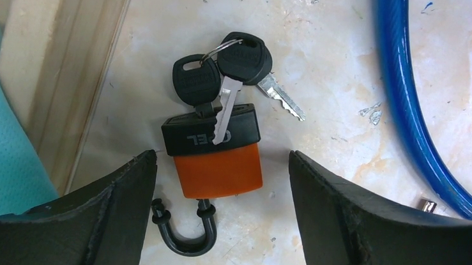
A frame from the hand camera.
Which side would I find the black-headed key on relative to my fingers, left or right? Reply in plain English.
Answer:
I'm going with left.
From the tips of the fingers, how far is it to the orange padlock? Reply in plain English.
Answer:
Approximately 1.6 centimetres.
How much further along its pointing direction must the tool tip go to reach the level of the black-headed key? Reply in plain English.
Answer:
1.6 centimetres forward.
